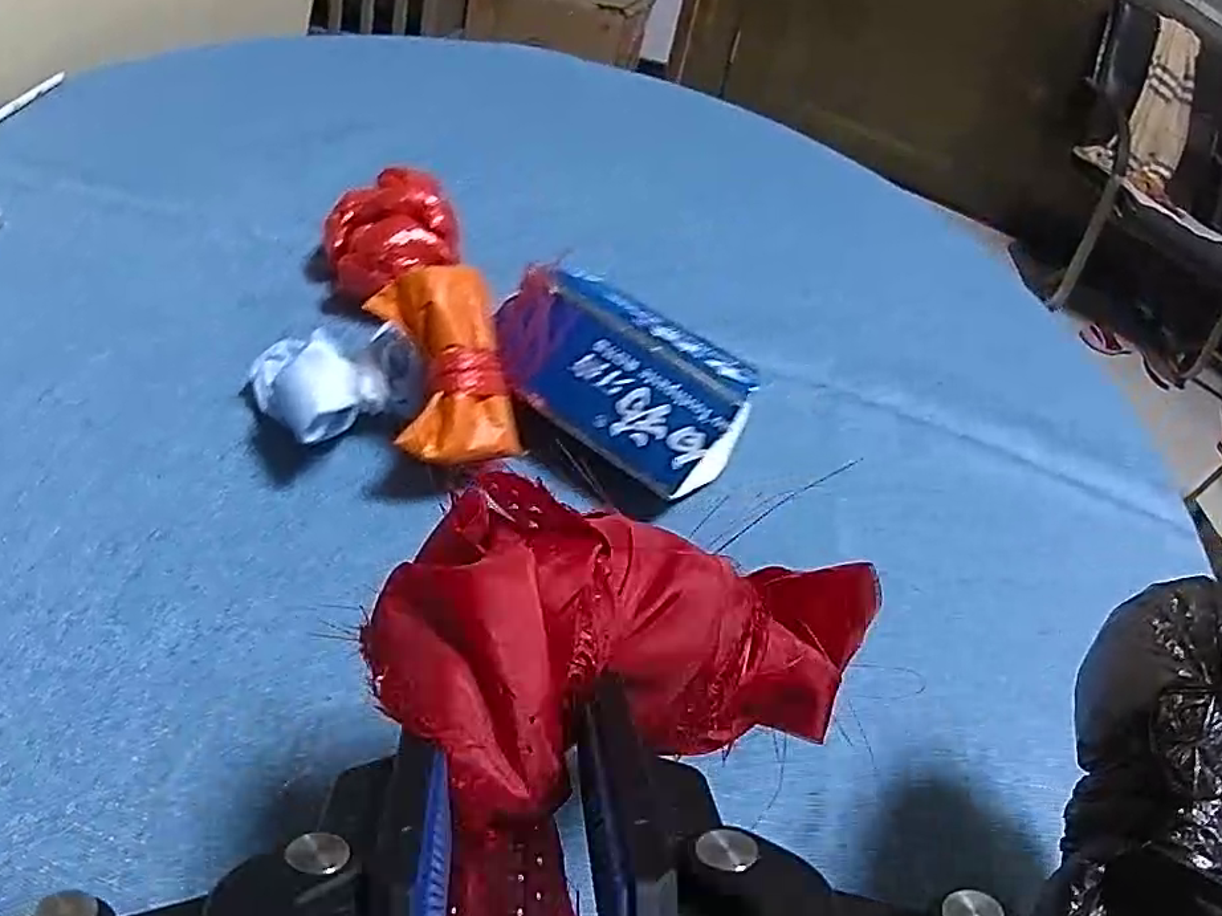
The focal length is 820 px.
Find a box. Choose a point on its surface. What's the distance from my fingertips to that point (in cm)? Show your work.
Where the fingertips would meet: at (501, 701), depth ~ 13.1 cm
Box: at (651, 397), depth ~ 26.4 cm
Forward = object depth - fingertip depth = 26.4 - 13.1 = 13.3 cm
Right of the fingertips ~ 4.9 cm
Down from the fingertips ~ -6.5 cm
Distance = sqrt(forward**2 + right**2 + down**2) = sqrt(13.3**2 + 4.9**2 + (-6.5)**2) = 15.6 cm
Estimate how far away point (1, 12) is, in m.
0.457
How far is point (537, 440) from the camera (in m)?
0.297
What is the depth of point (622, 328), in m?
0.270
